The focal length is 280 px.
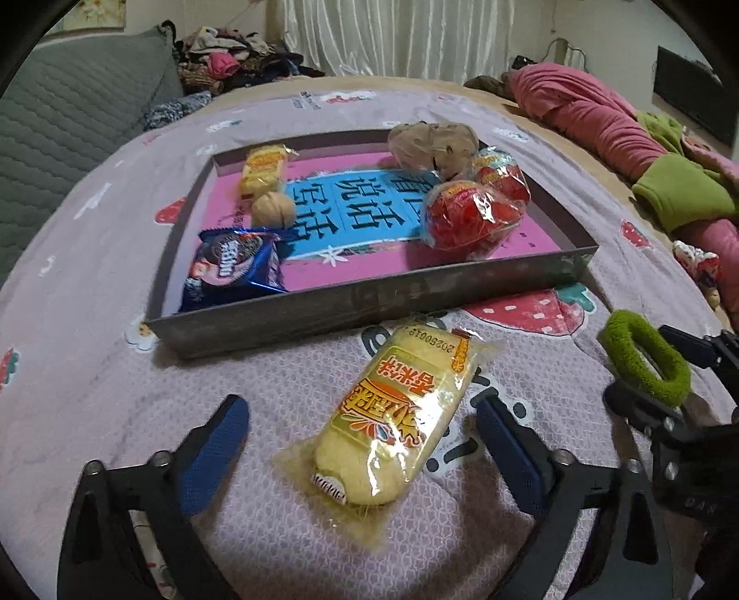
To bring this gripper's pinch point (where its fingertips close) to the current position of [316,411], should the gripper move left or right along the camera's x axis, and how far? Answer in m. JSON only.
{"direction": "left", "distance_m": 0.022}

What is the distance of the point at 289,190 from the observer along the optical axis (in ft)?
0.781

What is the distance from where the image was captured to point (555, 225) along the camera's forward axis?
0.201m

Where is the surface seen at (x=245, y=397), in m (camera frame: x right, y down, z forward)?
(-0.058, 0.039, 0.125)

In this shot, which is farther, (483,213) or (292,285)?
(292,285)

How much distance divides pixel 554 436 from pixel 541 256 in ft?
0.344

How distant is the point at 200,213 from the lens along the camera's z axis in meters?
0.206

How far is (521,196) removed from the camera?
17.6 cm

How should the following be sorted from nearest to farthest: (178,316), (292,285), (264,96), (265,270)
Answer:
(178,316) → (265,270) → (292,285) → (264,96)

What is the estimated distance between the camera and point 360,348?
0.479ft

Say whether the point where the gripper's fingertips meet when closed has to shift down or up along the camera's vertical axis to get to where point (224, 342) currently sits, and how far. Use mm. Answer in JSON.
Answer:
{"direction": "up", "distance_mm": 21}

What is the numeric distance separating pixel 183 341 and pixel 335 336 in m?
0.083

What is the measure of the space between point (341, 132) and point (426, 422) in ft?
0.982

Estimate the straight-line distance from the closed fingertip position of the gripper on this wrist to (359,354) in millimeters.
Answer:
21

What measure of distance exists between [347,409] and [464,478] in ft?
0.191

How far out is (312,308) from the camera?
135 millimetres

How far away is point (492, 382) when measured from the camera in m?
0.128

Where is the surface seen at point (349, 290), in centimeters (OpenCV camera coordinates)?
(-0.7, -1.2, 13.2)

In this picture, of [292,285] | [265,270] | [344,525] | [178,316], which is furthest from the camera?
[292,285]

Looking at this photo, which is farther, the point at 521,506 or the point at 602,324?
the point at 602,324

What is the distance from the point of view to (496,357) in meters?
0.137

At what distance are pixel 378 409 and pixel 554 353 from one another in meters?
0.111

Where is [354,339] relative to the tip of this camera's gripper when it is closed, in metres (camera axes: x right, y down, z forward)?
(-0.006, -0.022, 0.019)

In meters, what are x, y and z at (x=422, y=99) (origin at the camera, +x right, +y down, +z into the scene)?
(0.135, -0.510, 0.521)

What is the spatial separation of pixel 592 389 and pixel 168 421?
0.737 feet

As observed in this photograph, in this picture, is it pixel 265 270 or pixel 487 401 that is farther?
pixel 265 270

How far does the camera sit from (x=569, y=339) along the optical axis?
0.467 feet
